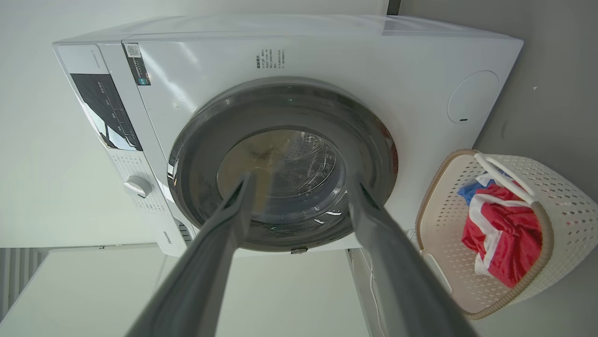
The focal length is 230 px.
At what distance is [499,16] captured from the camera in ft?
1.575

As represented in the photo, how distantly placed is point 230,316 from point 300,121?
1.232 metres

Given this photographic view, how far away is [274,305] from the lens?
1.262 meters

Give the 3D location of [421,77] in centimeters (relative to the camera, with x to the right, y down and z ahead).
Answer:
(23.2, -16.5, 42.6)

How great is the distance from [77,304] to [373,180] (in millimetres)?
1526

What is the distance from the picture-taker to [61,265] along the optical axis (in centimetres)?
124.5

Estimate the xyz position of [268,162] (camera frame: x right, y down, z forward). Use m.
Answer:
(-0.067, -0.010, 0.549)

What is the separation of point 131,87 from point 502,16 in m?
0.756

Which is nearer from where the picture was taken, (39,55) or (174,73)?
(174,73)

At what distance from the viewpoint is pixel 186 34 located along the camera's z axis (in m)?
0.353

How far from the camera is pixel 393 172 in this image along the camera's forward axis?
0.493 metres

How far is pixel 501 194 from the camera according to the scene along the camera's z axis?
38.1 cm

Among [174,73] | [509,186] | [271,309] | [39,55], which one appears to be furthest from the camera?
[271,309]

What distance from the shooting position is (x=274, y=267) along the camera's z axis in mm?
1441

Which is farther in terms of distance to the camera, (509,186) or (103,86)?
(103,86)

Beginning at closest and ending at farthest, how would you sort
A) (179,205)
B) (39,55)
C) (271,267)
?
(179,205) → (39,55) → (271,267)

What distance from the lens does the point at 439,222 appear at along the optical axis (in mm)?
580

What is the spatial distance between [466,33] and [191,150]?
0.538 metres

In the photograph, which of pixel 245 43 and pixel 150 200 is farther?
pixel 150 200

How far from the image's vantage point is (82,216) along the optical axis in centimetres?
119.9

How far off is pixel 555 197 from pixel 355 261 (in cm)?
131.3

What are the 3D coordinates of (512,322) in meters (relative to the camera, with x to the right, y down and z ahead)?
(0.482, 0.348, 0.485)

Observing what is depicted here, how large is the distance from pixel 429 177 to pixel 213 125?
0.525 metres
